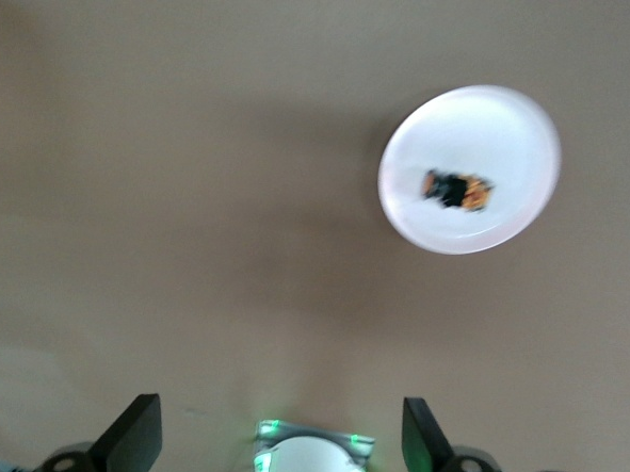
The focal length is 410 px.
Input: What's the approach distance from the fingertips to the small white plate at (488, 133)?
Output: 29.5 cm from the fingertips.
Input: What's the left-right and up-down distance between where the gripper is pointing and the small white plate?
Output: It needs 20.2 cm to the right and 15.9 cm up.
